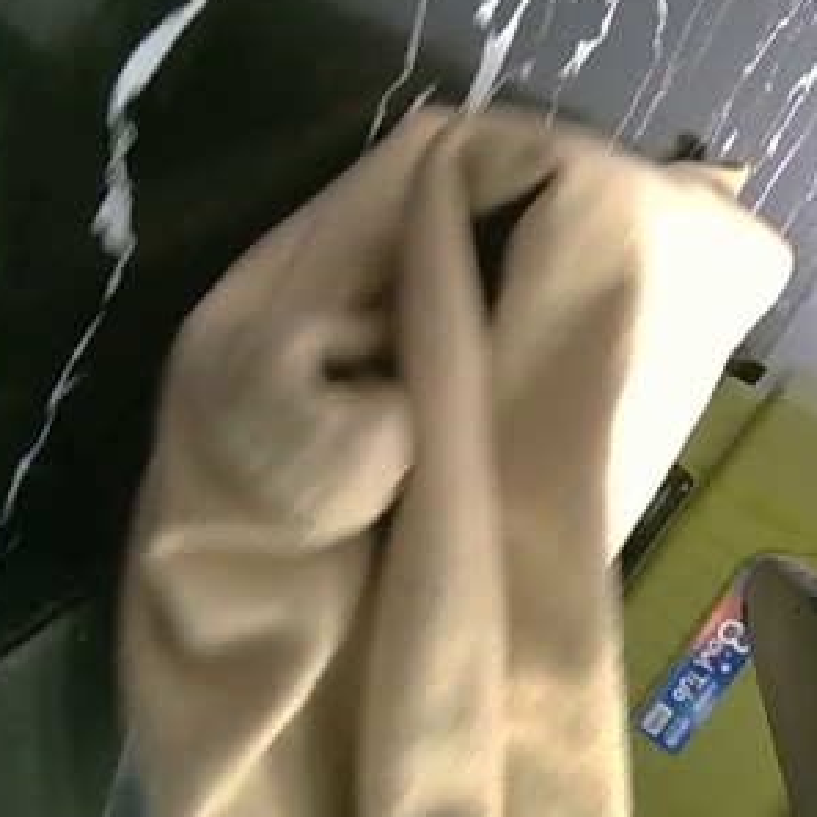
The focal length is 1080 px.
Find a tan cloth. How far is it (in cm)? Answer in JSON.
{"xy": [372, 642], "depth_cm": 11.8}
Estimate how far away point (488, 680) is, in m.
0.12
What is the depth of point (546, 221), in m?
0.12
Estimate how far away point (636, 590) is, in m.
0.59
